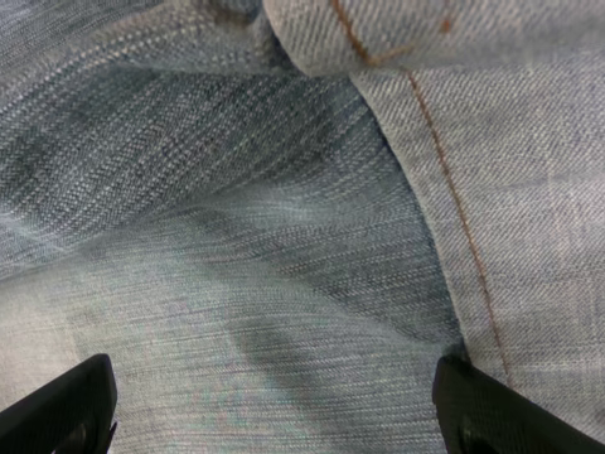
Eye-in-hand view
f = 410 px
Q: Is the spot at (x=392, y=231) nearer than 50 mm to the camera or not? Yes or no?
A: no
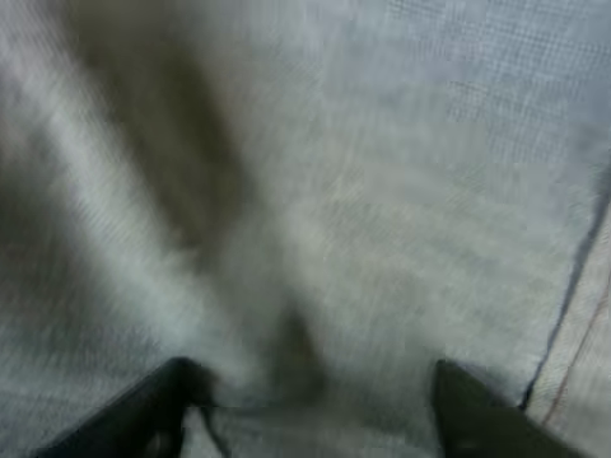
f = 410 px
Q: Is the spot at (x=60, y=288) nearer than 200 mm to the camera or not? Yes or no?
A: yes
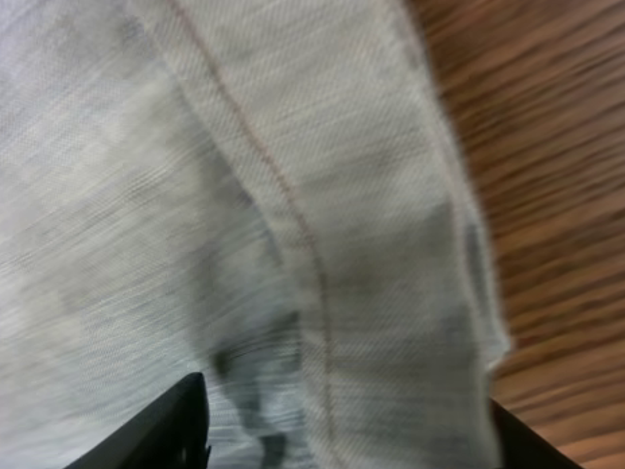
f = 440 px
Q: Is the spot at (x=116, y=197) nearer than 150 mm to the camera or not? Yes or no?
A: yes
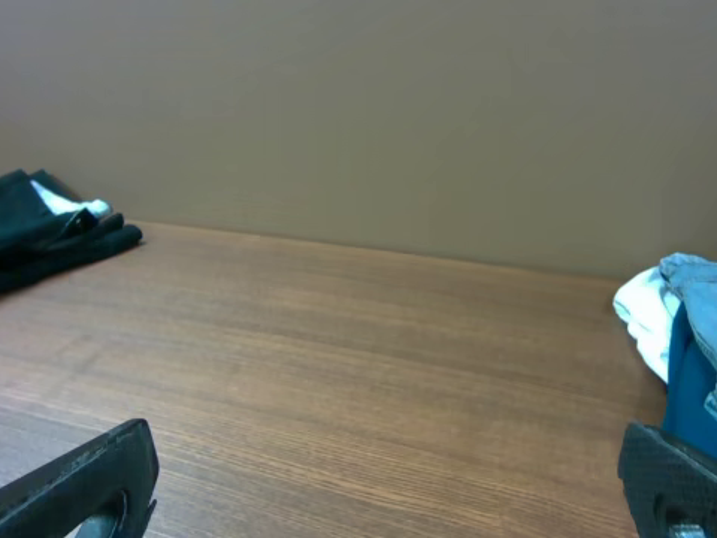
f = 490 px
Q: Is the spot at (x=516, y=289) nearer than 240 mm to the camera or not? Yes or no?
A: no
